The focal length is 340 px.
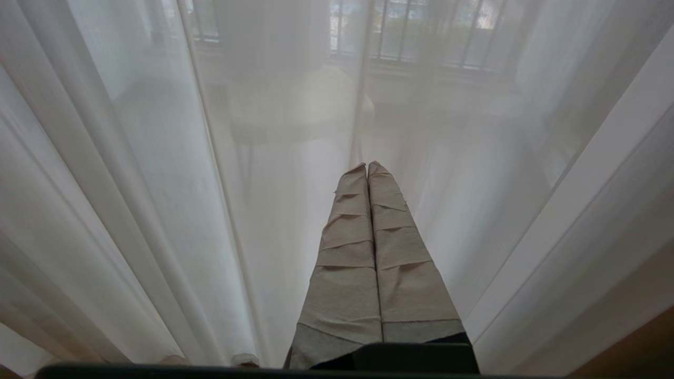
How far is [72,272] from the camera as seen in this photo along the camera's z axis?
673mm

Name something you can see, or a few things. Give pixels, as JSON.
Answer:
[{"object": "sheers", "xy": [158, 184]}]

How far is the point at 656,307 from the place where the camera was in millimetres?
474

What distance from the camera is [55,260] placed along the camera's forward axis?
64.0 cm

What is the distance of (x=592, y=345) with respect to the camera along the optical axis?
55.2 cm

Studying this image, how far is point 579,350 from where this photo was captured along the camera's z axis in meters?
0.57

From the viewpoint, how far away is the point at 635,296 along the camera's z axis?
0.48 meters
